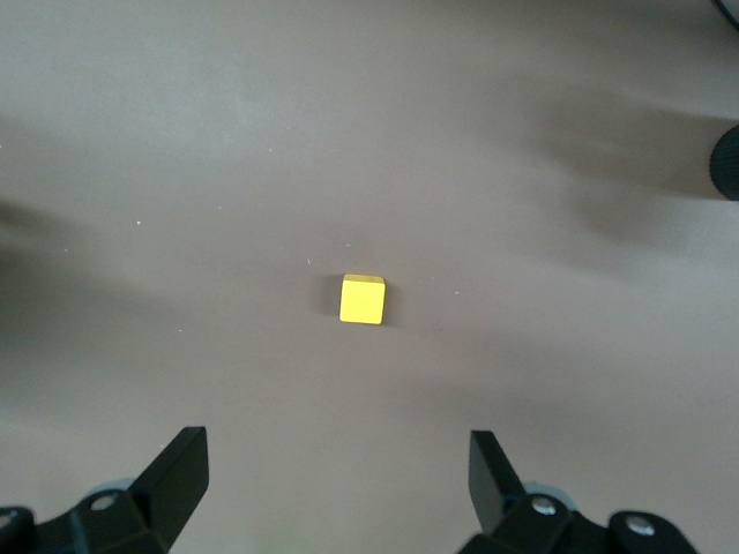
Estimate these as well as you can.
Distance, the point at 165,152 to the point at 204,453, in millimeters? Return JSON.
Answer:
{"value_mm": 483}
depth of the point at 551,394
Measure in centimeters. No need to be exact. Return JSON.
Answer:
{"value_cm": 60}
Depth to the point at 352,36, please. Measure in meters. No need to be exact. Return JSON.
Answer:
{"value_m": 0.52}
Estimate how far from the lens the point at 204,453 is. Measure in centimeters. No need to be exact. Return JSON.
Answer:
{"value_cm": 15}
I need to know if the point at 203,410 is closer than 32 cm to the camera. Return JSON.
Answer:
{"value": false}
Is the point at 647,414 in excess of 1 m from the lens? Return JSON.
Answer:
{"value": false}
